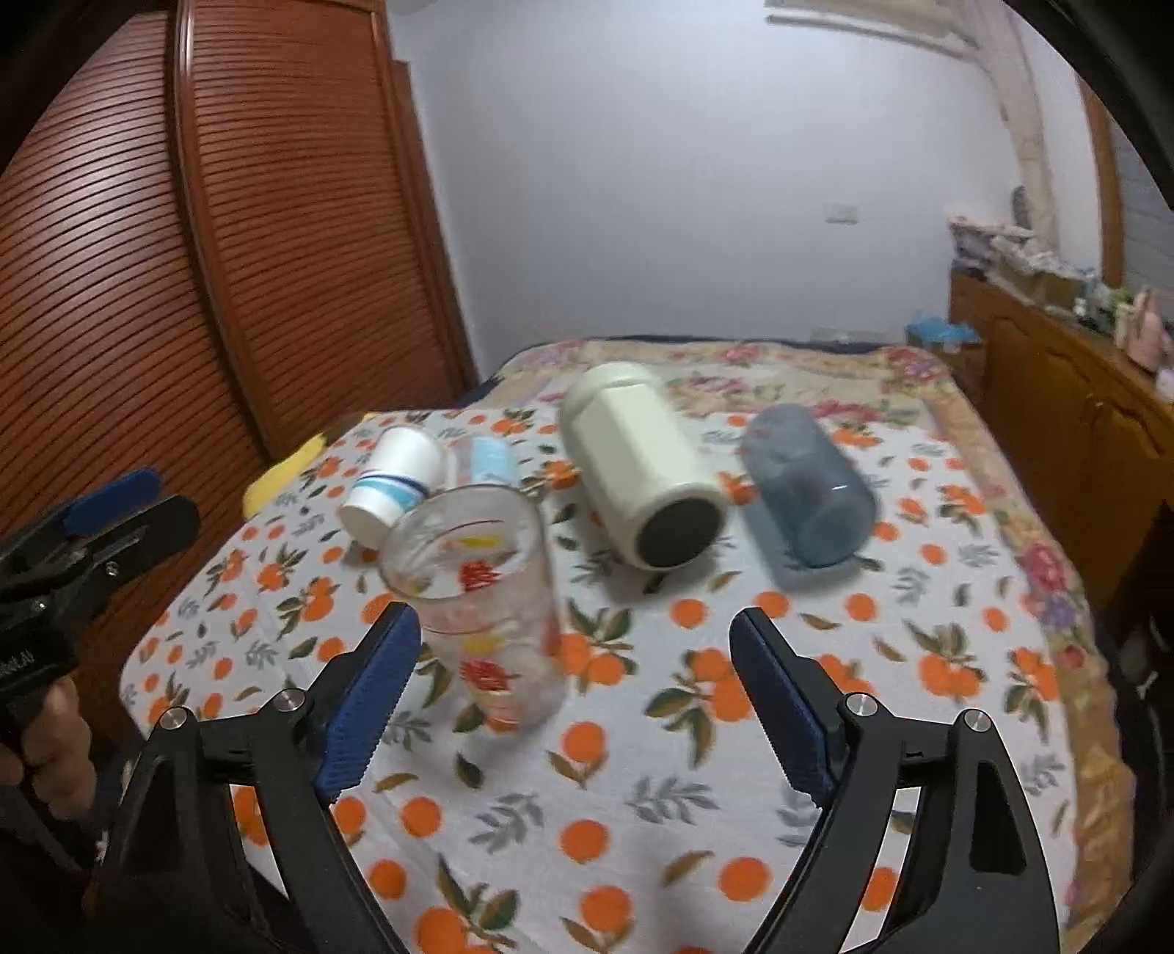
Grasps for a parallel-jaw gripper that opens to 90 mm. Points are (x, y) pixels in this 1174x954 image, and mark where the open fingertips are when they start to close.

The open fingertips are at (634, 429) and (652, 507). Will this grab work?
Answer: No

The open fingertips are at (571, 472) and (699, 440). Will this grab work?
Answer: Yes

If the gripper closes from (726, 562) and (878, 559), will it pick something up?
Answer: No

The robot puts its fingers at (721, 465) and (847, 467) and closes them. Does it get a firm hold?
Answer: Yes

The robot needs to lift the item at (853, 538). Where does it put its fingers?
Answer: [[765, 526], [886, 515]]

